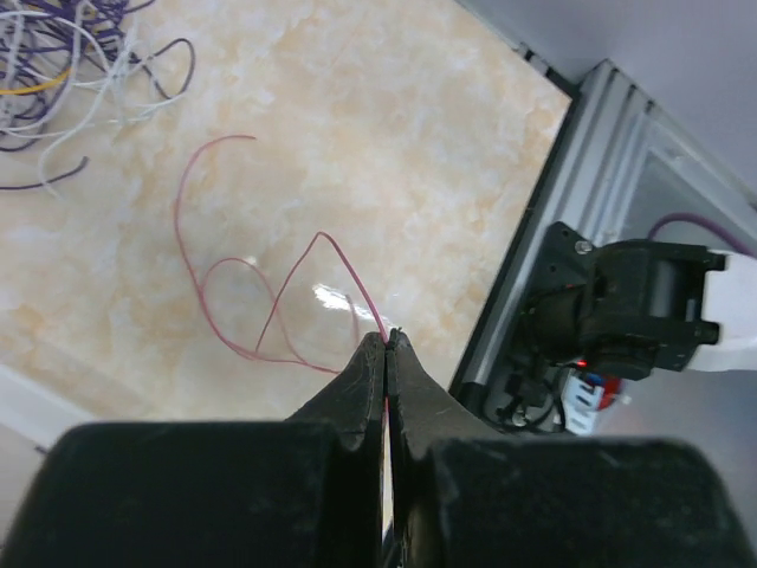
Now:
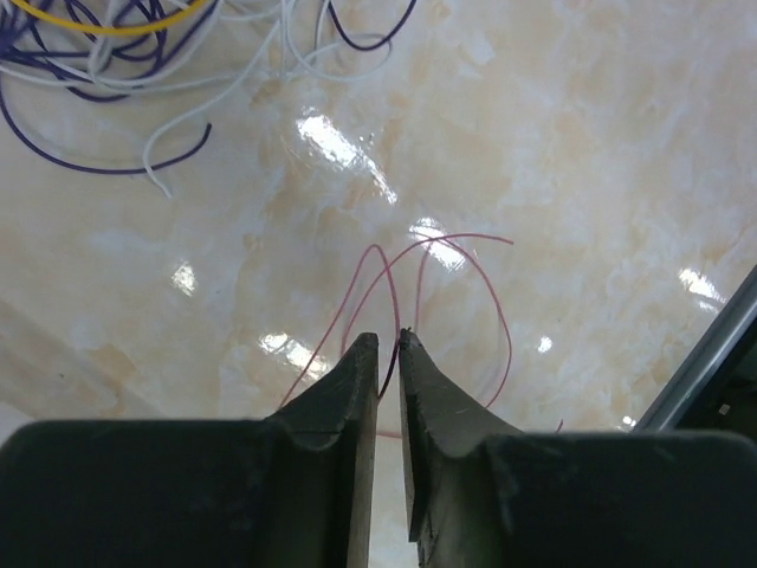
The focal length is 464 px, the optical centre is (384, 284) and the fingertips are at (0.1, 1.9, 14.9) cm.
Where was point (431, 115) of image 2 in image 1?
[238, 137]
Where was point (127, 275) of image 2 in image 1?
[35, 255]
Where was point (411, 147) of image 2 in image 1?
[228, 157]
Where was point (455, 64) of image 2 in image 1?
[249, 106]
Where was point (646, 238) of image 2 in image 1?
[425, 197]
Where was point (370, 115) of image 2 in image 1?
[195, 142]
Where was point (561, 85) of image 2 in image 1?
[327, 110]
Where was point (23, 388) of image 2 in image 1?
out of view
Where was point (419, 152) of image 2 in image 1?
[234, 160]
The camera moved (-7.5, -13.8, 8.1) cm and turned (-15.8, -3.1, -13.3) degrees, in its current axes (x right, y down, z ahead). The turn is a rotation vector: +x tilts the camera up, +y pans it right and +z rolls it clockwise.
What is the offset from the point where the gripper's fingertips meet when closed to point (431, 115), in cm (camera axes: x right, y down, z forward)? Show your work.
In image 1: (238, 137)
Lens distortion: small
Without the rotation = (238, 137) rotated by (15.8, 3.1, 13.3) degrees = (304, -50)
Parallax in y = -50 - 115 = -165 px
Pixels from centre = -50 - 284 = -334 px
Depth = (focal length · move down - pixels from centre · move ahead) / parallax = (464 · (-13.8) - (-334) · 8.1) / (-165) = (-6403.2 - (-2705.4)) / (-165) = -3697.8 / (-165) = 22.4 cm
Right of the camera = (x - centre x) · depth / focal length = (431 - 384) · 22.4 / 464 = 2.3 cm
Down from the camera = (y - centre y) · depth / focal length = (115 - 284) · 22.4 / 464 = -8.2 cm
Offset = (right, down, depth) - fingertips = (2.3, -8.2, 22.4) - (0.1, 1.9, 14.9) = (2.2, -10.1, 7.5) cm
Is that point where the fingertips would close? no
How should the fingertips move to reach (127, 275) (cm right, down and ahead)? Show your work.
In image 1: (35, 255)
Lens distortion: small
Without the rotation = (35, 255) rotated by (15.8, 3.1, 13.3) degrees = (78, 43)
Parallax in y = 43 - 275 = -232 px
Pixels from centre = 43 - 284 = -241 px
Depth = (focal length · move down - pixels from centre · move ahead) / parallax = (464 · (-13.8) - (-241) · 8.1) / (-232) = (-6403.2 - (-1952.1)) / (-232) = -4451.1 / (-232) = 19.2 cm
Right of the camera ≈ -10.8 cm
Down from the camera ≈ -0.4 cm
Offset = (right, down, depth) - fingertips = (-10.8, -0.4, 19.2) - (0.1, 1.9, 14.9) = (-10.9, -2.3, 4.3) cm
Is that point where the fingertips would close? no
